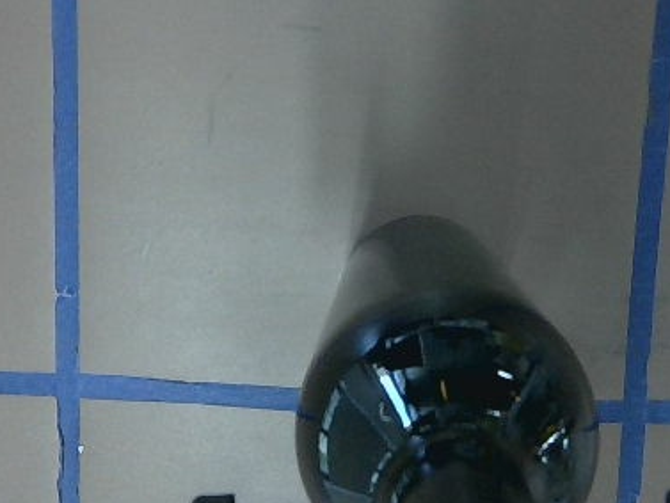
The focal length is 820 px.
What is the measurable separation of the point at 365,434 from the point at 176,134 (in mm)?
193

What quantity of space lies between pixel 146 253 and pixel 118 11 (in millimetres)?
98

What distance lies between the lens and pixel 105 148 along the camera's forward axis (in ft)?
1.120

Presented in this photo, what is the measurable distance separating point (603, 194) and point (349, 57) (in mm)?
118

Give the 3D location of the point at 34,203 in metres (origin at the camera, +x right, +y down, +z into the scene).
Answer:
(-0.124, -0.020, 0.347)

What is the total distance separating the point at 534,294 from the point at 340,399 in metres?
0.174

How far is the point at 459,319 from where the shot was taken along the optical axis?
0.604 ft

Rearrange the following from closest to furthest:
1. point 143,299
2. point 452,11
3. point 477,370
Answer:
point 477,370 < point 452,11 < point 143,299

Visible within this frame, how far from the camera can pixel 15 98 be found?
0.340 meters

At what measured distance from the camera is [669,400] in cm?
34.5

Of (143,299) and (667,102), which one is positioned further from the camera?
(143,299)

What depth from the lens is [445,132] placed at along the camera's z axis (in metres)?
0.331

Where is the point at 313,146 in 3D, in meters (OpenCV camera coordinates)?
(-0.009, -0.043, 0.335)

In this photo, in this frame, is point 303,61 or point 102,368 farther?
point 102,368

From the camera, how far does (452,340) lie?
0.593ft

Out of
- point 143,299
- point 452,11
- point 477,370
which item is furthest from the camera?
point 143,299

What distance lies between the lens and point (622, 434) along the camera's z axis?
0.349 metres

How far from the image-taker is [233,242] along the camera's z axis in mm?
345

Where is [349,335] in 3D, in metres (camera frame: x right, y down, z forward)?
(0.003, 0.020, 0.194)

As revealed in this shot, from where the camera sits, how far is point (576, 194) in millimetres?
332

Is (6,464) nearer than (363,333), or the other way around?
(363,333)
